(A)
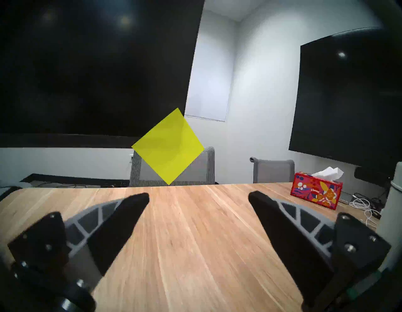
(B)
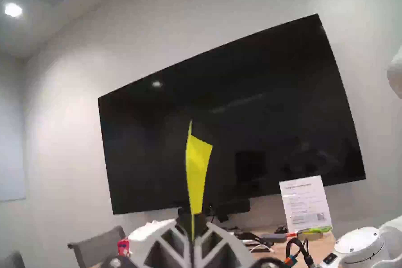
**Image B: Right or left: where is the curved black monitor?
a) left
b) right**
b

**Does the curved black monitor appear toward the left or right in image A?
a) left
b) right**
b

